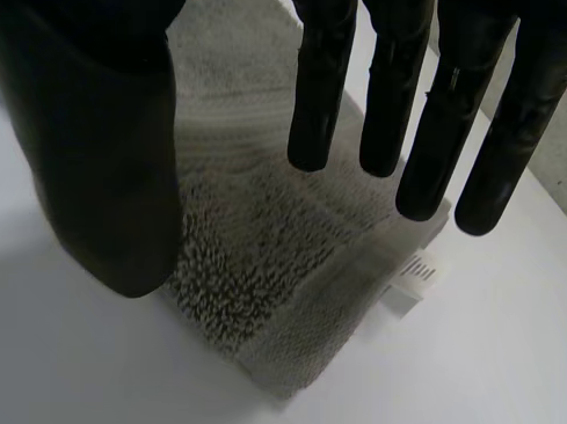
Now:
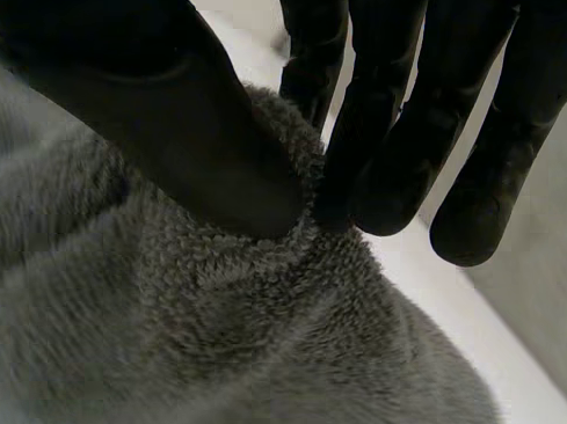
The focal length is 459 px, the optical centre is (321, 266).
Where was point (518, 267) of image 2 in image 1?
out of view
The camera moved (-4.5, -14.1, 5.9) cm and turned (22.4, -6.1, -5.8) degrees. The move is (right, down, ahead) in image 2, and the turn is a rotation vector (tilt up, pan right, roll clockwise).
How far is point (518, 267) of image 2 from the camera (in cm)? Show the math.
In image 1: out of view, so can't triangulate
Depth by eye ≈ 59.8 cm
